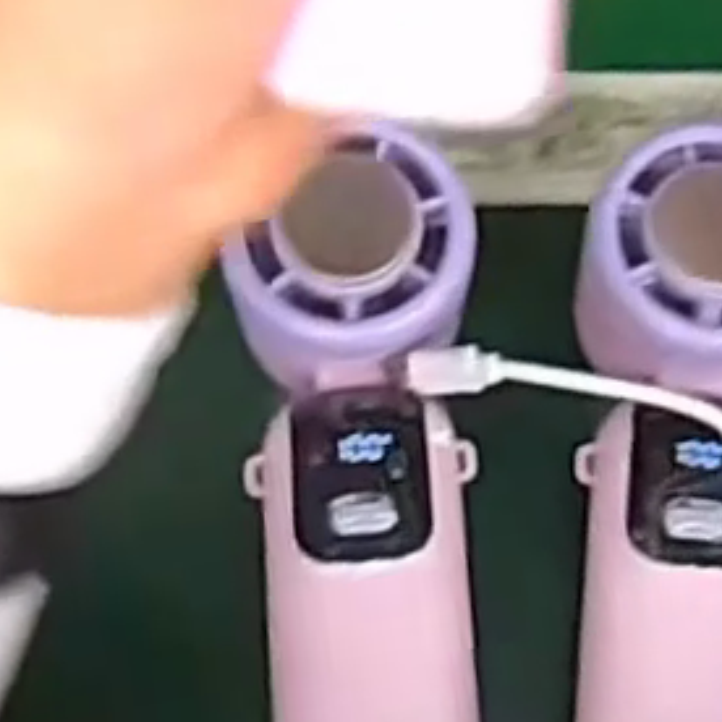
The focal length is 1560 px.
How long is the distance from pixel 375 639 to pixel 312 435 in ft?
0.150

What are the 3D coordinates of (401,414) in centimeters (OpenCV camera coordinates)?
(0.9, 1.2, 34.2)

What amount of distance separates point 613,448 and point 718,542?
31mm

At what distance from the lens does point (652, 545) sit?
13.09 inches

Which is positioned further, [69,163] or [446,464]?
[446,464]

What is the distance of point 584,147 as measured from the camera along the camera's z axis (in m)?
0.415

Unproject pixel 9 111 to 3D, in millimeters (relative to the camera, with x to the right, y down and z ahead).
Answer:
(-46, -33, 209)

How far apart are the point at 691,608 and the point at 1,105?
0.189m

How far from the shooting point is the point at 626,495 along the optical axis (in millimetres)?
336

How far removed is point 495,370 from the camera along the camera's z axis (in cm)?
33.3

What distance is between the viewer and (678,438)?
0.339 meters

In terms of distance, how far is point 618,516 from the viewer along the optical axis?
1.102ft

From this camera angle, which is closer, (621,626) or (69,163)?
(69,163)

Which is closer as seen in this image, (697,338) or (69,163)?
(69,163)

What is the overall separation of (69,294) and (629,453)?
15.1cm

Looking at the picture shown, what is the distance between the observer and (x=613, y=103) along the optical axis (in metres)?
0.421

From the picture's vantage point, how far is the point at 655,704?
329 millimetres

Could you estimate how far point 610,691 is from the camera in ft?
1.087

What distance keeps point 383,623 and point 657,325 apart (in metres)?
0.087

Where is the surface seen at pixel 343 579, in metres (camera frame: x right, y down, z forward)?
(-0.003, 0.046, 0.333)

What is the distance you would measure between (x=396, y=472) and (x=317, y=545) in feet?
0.075
